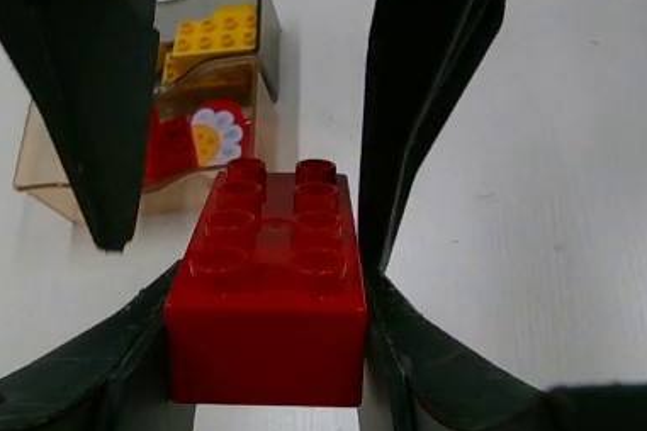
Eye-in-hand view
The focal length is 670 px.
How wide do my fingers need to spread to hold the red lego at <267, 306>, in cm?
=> Approximately 3.1 centimetres.
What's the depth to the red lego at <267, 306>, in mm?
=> Approximately 104 millimetres.
